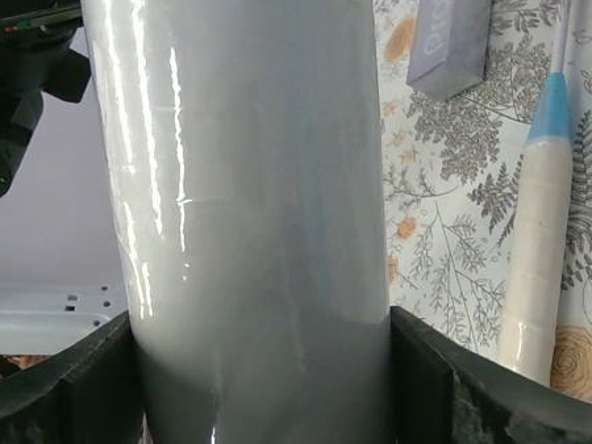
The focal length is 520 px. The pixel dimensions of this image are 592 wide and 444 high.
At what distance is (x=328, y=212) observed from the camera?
3.89 inches

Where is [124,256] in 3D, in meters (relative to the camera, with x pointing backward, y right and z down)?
(-0.111, -0.038, 0.008)

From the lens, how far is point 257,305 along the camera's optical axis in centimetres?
9.7

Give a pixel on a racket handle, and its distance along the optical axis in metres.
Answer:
(536, 275), 0.264 metres

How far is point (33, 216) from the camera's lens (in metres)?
0.689

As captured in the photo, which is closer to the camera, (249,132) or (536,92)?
(249,132)

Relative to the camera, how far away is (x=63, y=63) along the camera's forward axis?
0.246 meters

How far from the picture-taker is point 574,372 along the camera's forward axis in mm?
251

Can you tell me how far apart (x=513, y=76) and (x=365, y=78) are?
293mm

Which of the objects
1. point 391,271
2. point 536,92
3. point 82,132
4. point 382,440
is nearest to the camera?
point 382,440

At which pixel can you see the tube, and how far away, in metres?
(240, 130), 0.092 metres

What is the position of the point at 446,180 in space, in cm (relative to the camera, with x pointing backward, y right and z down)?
(-38.5, 11.0, -3.0)

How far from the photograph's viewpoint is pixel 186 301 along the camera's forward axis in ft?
0.323

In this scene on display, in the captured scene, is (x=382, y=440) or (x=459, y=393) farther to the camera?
(x=382, y=440)

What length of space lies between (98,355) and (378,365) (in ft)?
0.194

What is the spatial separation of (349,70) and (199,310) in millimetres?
54

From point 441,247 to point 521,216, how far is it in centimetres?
8.8

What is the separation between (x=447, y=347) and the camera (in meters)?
0.107

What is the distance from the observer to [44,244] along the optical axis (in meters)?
0.710
